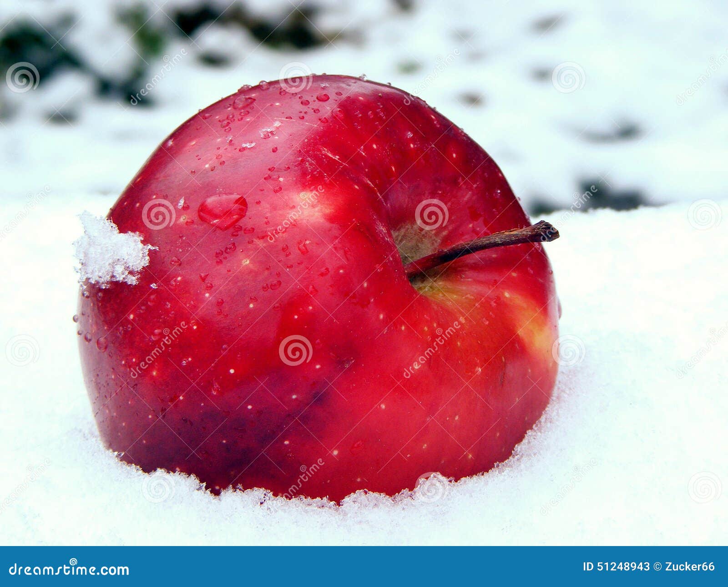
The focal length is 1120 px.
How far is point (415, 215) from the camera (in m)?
0.194
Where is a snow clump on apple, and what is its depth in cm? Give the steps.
Pixel: (109, 253)
Edges: (82, 236), (140, 270)
Size in the image = √((140 − 82)² + (270 − 236)²) = 67 px
Actual size ≈ 1.1 cm
Distance from the camera = focal length × actual size / size in the image = 1120 × 1.1 / 67 = 18.4 cm
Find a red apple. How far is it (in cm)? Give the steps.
Pixel: (319, 301)
Edges: (82, 315), (552, 286)
Size in the image = √((552 − 82)² + (315 − 286)²) = 471 px
Actual size ≈ 7.4 cm
Distance from the camera = focal length × actual size / size in the image = 1120 × 7.4 / 471 = 17.6 cm
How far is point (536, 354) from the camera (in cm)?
19.5
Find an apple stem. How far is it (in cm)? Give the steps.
Pixel: (482, 245)
Edges: (405, 268), (553, 227)
Size in the image = √((553 − 405)² + (268 − 227)²) = 154 px
Actual size ≈ 2.6 cm
Distance from the camera = focal length × actual size / size in the image = 1120 × 2.6 / 154 = 18.9 cm
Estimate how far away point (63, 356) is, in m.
0.243
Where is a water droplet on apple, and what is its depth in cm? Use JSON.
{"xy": [223, 210], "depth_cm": 17.4}
